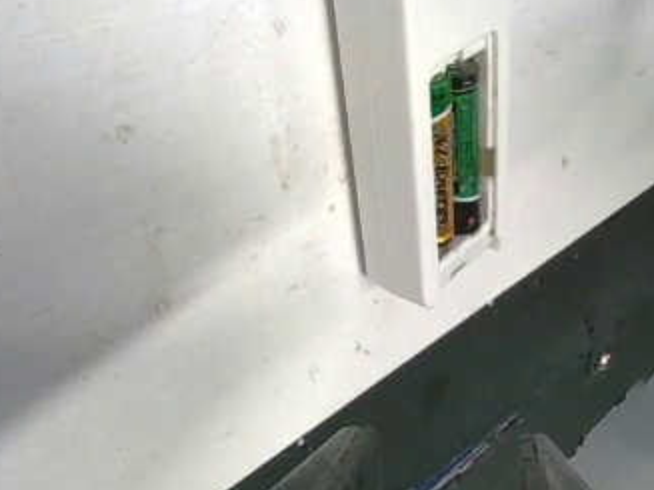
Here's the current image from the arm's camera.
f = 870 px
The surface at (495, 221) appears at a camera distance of 216 mm.
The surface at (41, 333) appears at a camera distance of 156 mm.
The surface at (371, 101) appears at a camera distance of 182 mm.
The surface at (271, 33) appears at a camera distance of 170 mm.
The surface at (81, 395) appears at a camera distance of 166 mm.
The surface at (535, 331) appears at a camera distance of 312 mm.
